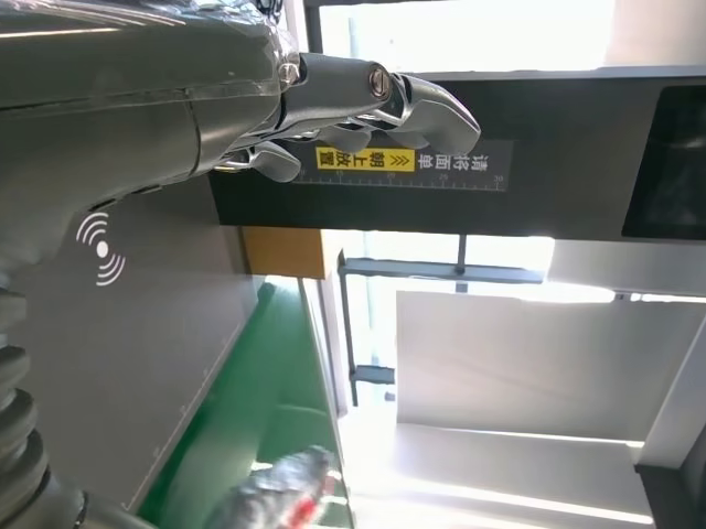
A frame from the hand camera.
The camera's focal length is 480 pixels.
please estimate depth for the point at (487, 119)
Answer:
41.8 cm, roughly.
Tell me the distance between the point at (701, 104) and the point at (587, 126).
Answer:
Estimated: 8.7 cm.
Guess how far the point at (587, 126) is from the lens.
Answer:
Roughly 40.9 cm from the viewpoint.
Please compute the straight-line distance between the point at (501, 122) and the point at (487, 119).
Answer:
My estimate is 1.3 cm.
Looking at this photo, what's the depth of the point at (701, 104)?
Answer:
Maybe 38.8 cm.
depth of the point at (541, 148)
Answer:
42.3 cm or so.
